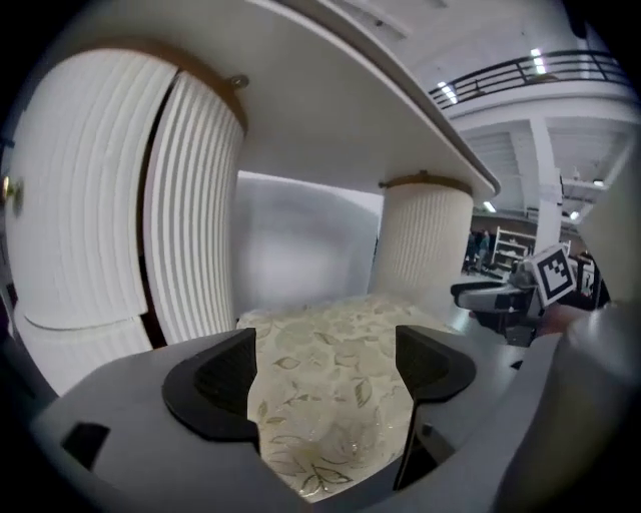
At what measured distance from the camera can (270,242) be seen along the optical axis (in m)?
0.622

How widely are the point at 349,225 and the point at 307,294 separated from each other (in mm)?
400

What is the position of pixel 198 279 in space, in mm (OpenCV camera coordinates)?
(-149, 29, 150)

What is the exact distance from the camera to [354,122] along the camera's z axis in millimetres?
195

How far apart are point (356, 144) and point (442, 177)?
0.228m

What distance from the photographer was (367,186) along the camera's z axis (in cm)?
53.2

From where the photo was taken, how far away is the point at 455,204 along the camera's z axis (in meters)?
0.297

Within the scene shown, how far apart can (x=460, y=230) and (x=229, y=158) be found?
0.511 metres

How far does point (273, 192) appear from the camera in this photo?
0.584m

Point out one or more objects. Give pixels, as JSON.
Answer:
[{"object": "cushion", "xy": [331, 372]}]

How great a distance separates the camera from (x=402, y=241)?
1.253ft

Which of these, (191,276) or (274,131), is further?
(274,131)

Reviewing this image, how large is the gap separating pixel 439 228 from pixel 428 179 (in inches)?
4.94

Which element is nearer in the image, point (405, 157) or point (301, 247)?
point (405, 157)

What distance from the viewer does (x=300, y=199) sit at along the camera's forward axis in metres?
0.633

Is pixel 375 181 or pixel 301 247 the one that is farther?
pixel 301 247

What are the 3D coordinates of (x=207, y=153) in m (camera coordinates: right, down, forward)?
(-0.130, -0.113, 0.127)

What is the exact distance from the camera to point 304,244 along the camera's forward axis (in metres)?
0.684
